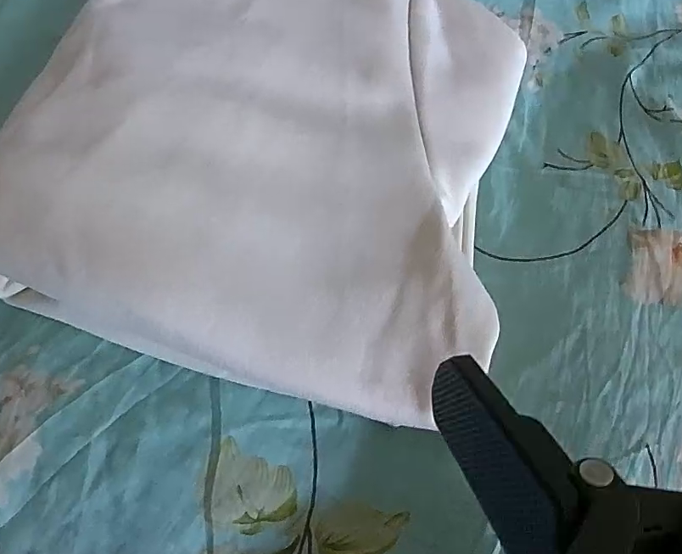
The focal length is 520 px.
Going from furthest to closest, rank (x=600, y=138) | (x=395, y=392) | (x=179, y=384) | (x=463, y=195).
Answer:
(x=600, y=138), (x=463, y=195), (x=179, y=384), (x=395, y=392)

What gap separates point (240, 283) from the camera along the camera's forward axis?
0.184m

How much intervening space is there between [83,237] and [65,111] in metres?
0.071

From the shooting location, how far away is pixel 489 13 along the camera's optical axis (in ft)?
0.937

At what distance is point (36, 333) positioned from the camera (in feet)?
0.694

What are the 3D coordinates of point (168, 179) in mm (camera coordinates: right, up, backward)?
(-67, 38, -194)

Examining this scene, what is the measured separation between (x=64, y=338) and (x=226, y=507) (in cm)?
10.7

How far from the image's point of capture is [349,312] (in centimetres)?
18.9

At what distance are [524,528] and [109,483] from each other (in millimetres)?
164

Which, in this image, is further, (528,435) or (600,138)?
(600,138)

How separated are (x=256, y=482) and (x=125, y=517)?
0.177 feet

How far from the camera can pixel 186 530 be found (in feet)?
0.582

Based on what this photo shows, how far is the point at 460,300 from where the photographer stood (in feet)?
0.627

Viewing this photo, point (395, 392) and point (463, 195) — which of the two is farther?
point (463, 195)

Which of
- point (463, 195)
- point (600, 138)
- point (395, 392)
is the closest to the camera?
point (395, 392)

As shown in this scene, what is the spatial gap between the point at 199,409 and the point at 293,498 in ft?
0.173

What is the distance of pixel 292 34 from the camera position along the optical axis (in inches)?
9.95

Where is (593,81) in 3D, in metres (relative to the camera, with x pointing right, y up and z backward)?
(0.179, 0.122, -0.306)

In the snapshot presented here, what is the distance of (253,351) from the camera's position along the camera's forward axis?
0.178 meters

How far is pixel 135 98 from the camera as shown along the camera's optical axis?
207 millimetres

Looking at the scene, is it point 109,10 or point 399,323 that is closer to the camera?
point 399,323

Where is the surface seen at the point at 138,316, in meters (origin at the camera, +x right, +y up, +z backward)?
(-0.071, -0.015, -0.175)

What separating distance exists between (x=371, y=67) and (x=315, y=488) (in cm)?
19.8
